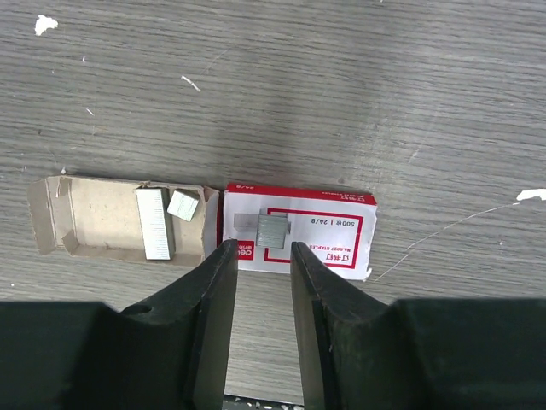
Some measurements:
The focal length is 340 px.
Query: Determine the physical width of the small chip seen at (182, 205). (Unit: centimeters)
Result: About 1.3 centimeters
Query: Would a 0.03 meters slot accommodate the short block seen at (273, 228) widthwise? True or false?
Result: True
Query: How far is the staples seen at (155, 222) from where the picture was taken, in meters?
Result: About 0.159 meters
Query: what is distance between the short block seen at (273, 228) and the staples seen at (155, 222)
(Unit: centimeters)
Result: About 5.6 centimeters
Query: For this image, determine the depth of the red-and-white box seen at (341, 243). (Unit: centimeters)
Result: About 15.3 centimeters
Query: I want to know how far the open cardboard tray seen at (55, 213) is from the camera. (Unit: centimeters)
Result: About 16.2 centimeters
